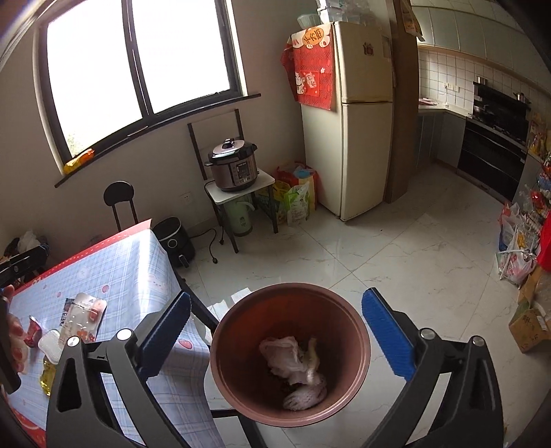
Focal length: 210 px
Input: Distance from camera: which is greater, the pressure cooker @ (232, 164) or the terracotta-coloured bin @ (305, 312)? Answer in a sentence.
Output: The pressure cooker is further away.
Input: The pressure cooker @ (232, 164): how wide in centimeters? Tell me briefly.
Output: Somewhere near 29.3cm.
